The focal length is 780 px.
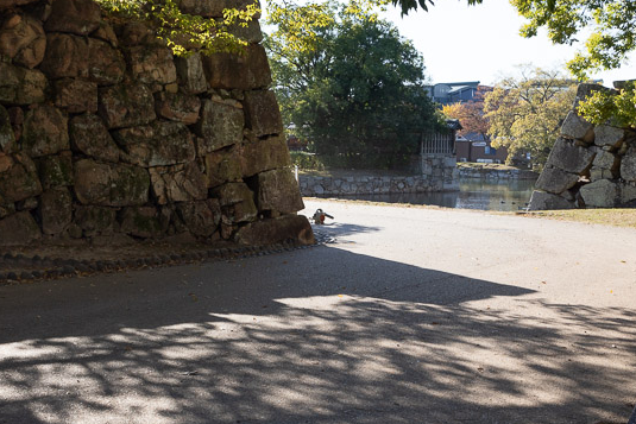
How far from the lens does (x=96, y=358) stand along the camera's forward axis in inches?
202

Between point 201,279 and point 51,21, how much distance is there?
4.04 m

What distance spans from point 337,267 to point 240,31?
13.4 ft

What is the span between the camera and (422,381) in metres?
4.83

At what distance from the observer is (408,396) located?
453cm

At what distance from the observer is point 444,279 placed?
358 inches

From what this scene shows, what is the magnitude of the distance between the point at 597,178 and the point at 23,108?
17.1 metres

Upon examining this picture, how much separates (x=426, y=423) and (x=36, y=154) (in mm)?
7128

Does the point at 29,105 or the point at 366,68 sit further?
the point at 366,68

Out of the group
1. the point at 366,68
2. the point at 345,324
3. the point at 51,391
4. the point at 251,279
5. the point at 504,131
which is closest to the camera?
the point at 51,391

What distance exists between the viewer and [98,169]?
1014cm

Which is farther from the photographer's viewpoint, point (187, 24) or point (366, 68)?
point (366, 68)

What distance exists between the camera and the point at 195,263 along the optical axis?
10.0m

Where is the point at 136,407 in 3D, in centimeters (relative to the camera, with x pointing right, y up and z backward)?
(-98, -106, -413)

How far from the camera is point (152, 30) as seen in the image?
426 inches

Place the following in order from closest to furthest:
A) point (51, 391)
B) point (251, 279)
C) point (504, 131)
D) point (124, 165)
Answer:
point (51, 391) < point (251, 279) < point (124, 165) < point (504, 131)

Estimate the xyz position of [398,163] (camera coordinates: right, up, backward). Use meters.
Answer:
(3.21, 1.95, -31.64)

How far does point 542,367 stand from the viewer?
5.29m

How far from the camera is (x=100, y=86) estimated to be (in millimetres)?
10288

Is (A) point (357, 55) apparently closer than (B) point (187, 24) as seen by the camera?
No

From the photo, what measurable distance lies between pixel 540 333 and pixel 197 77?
6696 millimetres

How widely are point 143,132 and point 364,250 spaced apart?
367 centimetres

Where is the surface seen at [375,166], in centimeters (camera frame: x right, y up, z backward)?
(224, 180, -3136)
